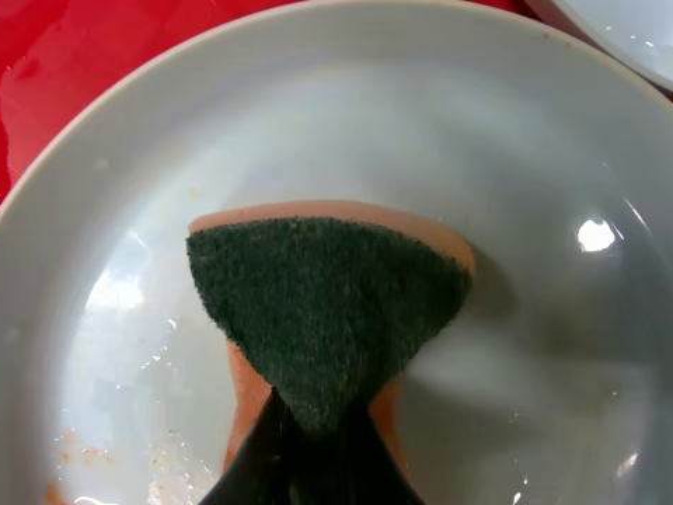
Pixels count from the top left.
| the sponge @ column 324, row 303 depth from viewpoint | 8.1 cm |
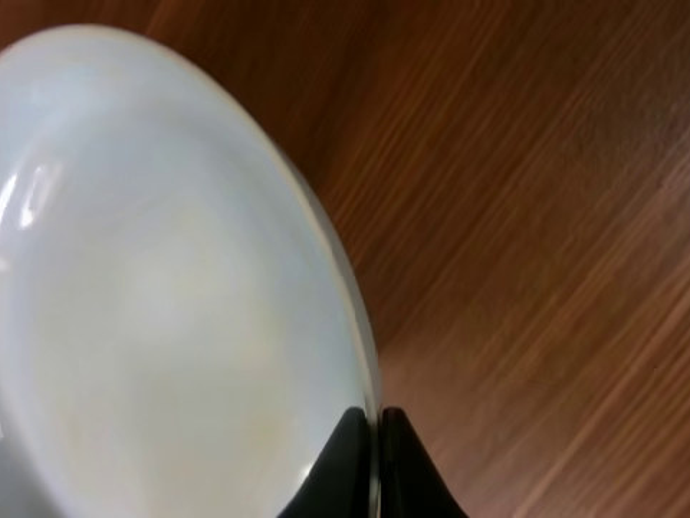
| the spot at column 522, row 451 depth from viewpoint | 20.4 cm |
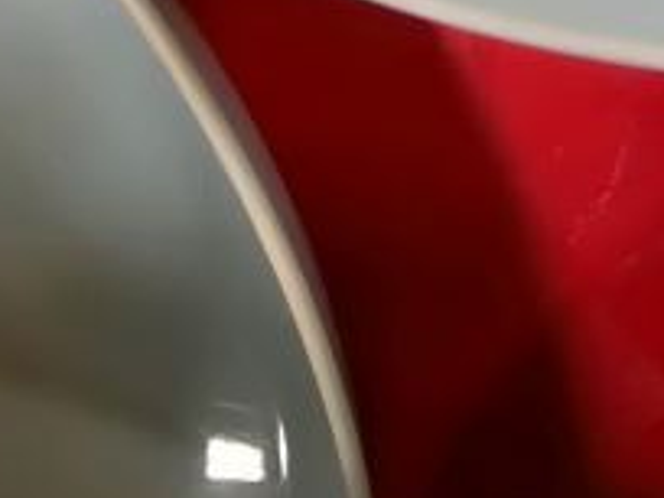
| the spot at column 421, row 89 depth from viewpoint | 9.6 cm |
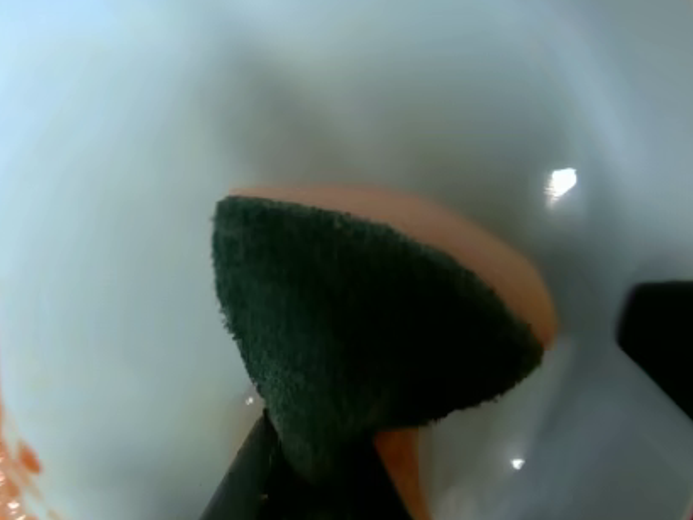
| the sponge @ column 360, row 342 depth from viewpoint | 8.2 cm |
